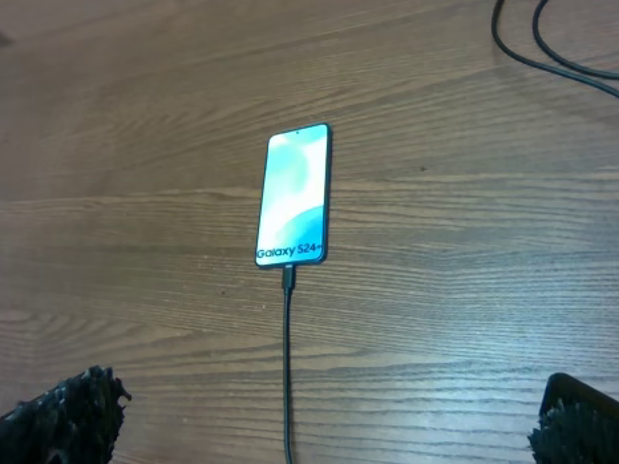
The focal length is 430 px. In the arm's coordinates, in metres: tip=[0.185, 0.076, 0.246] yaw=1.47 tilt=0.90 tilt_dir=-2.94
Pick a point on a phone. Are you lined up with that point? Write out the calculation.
Phone: at (295, 185)
Spot straight below the gripper: (456, 417)
Offset right in the picture ≈ -0.140 m
Offset up in the picture ≈ 0.221 m
Picture right, in the arm's axes = (cos(yaw), sin(yaw)) = (cos(1.47), sin(1.47)) = (0.101, 0.995)
Picture up, in the arm's axes = (-sin(yaw), cos(yaw)) = (-0.995, 0.101)
Move = offset right · picture right + offset up · picture up = -0.140 · (0.101, 0.995) + 0.221 · (-0.995, 0.101) = (-0.234, -0.117) m
Goal = tip + move = (0.185, 0.076) + (-0.234, -0.117) = (-0.049, -0.041) m
Length of the move = √((-0.234)² + (-0.117)²) = 0.262 m
Lined up (within 0.02 m)? 0.262 ≥ 0.02, so no
